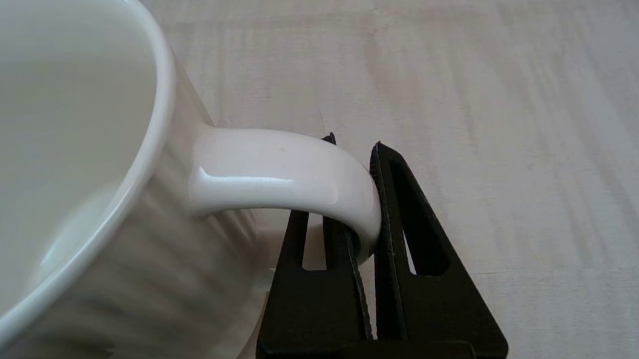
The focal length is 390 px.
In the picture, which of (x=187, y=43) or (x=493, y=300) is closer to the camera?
(x=493, y=300)

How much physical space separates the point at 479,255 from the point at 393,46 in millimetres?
106

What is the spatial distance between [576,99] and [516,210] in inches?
2.50

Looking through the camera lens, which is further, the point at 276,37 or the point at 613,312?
the point at 276,37

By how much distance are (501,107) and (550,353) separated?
0.10 metres

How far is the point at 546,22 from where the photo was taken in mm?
189

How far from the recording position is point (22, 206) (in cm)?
12.8

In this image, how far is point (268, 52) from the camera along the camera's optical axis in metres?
0.19

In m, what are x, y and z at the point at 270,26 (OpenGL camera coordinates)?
(-0.025, 0.078, -0.197)

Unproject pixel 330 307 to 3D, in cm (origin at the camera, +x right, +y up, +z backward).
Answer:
(0.2, -2.4, -7.4)

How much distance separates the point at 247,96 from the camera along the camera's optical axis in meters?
0.18

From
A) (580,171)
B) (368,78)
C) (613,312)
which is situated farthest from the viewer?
(368,78)

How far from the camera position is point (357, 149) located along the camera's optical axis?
0.17 meters

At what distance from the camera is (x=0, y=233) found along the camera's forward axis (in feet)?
0.41

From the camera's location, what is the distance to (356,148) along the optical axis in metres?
0.17

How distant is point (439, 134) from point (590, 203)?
0.07 m

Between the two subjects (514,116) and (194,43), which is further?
(194,43)

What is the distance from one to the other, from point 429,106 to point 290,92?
6.4cm

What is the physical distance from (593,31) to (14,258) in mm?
260

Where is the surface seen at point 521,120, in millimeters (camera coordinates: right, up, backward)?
(88, 26, -167)

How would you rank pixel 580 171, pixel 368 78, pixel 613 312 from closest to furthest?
pixel 613 312 → pixel 580 171 → pixel 368 78

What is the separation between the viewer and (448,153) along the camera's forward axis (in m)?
0.16

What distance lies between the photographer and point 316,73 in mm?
184
